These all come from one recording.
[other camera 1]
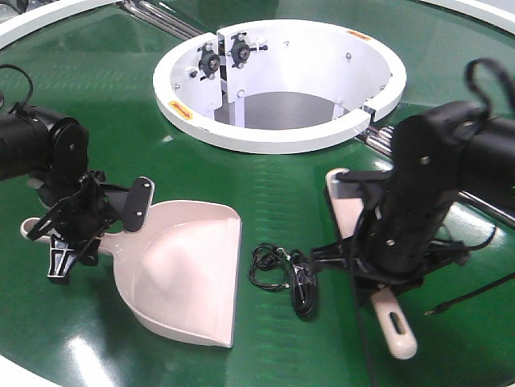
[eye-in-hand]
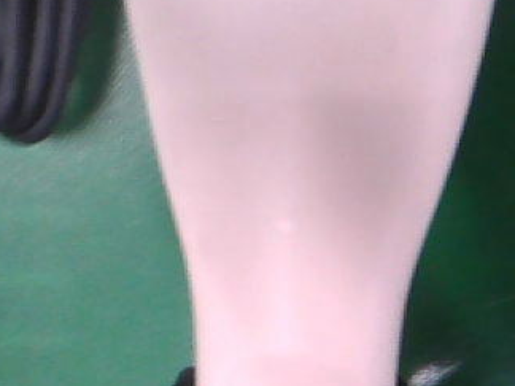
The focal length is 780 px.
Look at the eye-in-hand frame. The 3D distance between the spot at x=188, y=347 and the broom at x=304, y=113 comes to 15.8 centimetres.
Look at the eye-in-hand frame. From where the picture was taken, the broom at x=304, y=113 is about 8.8 centimetres away.
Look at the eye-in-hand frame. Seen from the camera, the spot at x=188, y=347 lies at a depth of 23.3 centimetres.
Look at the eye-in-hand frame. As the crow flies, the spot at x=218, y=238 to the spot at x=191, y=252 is 0.5 centimetres.
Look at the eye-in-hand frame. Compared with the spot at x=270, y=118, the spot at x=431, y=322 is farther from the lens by 13.8 centimetres.
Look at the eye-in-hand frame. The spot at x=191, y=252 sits 9.5 centimetres from the camera.
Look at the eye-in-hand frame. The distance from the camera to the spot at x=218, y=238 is 9.2 centimetres.
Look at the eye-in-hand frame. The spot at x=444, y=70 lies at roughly 9.6 centimetres from the camera.
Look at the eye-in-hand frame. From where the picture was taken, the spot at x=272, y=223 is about 8.9 centimetres away.
